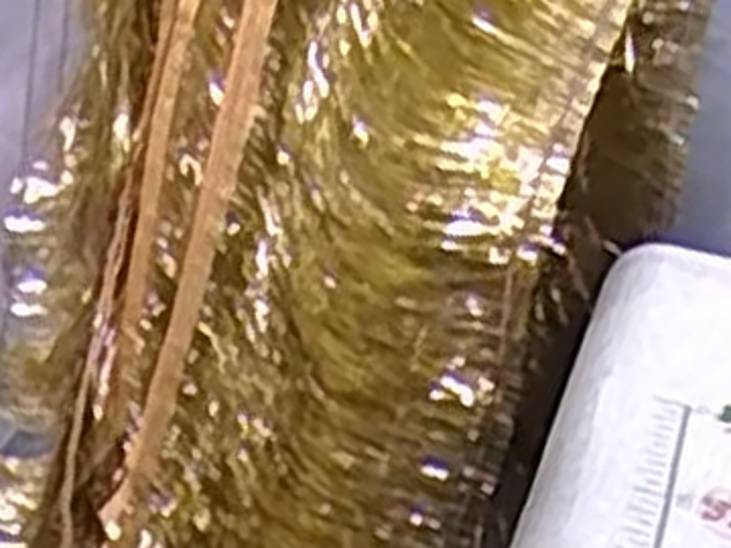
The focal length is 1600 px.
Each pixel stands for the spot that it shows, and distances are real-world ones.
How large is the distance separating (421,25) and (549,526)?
0.202 m

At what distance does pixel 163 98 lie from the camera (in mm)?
697

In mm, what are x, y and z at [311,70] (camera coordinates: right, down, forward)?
(-21, -79, 621)

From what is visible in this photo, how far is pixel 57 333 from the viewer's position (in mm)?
846

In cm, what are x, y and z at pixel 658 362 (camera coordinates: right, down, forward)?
(10.3, 3.1, 55.5)

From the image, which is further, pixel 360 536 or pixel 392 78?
pixel 360 536

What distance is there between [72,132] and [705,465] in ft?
1.312

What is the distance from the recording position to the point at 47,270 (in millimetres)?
833

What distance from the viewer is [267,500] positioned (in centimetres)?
70.2

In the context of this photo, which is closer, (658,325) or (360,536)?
(658,325)

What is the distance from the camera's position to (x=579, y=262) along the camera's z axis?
67.6 cm

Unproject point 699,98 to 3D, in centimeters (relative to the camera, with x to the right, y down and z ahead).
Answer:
(13.0, -6.8, 61.6)

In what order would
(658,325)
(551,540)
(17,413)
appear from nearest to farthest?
(551,540) → (658,325) → (17,413)

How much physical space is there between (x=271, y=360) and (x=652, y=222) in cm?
17.1

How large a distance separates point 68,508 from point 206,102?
25.7cm

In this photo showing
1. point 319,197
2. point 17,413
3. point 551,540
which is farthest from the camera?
point 17,413

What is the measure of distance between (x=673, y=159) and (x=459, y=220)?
9.0 cm

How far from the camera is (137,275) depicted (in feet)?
2.448

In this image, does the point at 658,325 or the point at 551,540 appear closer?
the point at 551,540

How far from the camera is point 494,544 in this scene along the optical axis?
0.796 meters

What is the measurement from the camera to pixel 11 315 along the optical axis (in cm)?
86.2

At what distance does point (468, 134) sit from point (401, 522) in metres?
0.182

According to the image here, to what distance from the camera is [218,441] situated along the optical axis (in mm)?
710
